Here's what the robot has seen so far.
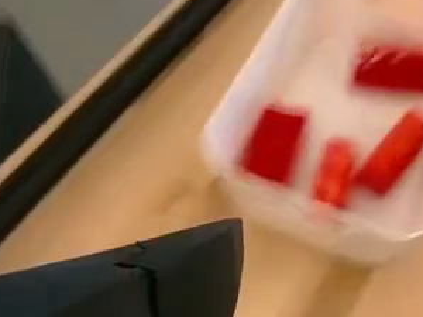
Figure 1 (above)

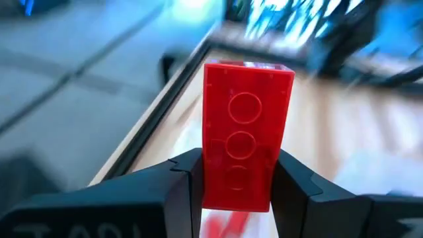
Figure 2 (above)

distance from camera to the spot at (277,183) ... 8.5 centimeters.
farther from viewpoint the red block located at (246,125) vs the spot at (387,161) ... The spot at (387,161).
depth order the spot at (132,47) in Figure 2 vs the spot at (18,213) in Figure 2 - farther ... The spot at (132,47) in Figure 2.
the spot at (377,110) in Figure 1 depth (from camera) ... 36.2 centimeters.
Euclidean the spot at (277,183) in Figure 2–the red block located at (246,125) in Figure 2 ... 2.7 centimeters.
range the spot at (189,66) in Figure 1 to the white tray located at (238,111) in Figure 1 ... 12.1 centimeters.
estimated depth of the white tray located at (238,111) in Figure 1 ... 31.5 centimeters.
